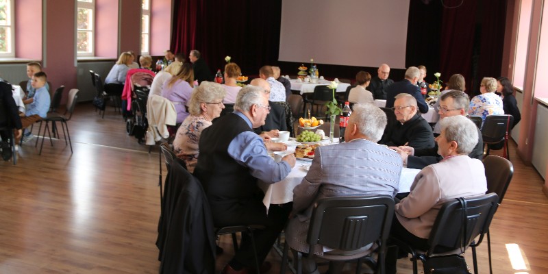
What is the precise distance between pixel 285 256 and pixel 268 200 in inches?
14.5

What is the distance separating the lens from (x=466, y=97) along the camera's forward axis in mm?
4461

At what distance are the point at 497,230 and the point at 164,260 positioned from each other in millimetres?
3053

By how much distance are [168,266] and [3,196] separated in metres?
2.74

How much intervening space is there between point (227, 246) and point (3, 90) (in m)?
3.27

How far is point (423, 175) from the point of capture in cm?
304

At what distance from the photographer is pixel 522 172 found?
284 inches

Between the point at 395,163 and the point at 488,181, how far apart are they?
91cm

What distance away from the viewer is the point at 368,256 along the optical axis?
312 centimetres

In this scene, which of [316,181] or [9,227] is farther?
[9,227]

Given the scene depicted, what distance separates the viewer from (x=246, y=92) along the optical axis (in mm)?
3496

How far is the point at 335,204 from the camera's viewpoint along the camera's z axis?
2.78 metres

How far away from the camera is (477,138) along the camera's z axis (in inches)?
123

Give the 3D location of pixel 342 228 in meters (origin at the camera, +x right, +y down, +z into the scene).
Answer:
(0.35, 0.46, 2.87)

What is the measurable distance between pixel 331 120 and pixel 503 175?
1.48 m

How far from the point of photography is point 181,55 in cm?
1054

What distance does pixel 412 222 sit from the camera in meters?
3.16

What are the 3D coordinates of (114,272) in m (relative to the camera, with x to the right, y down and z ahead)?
(-1.04, 0.88, 3.72)

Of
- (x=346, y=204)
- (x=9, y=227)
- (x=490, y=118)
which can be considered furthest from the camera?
(x=490, y=118)

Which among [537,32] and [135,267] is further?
[537,32]

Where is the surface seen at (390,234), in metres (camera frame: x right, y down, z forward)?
(0.69, 0.57, 3.36)

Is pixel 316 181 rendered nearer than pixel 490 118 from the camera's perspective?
Yes

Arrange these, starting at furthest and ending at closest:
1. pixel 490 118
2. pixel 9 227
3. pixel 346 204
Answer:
pixel 490 118 > pixel 9 227 > pixel 346 204
